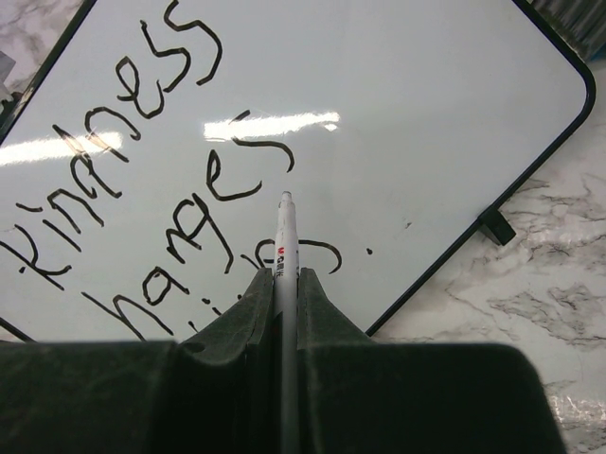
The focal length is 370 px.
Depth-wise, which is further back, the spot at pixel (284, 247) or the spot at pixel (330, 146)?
the spot at pixel (330, 146)
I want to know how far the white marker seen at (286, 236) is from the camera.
around 15.8 cm
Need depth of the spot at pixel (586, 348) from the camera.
around 25.6 cm
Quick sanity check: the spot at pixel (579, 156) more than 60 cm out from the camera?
no
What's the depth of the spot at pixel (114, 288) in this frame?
around 27.9 cm
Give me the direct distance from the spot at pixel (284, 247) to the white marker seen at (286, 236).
around 0.7 cm
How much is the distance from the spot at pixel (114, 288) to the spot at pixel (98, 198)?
around 6.9 cm
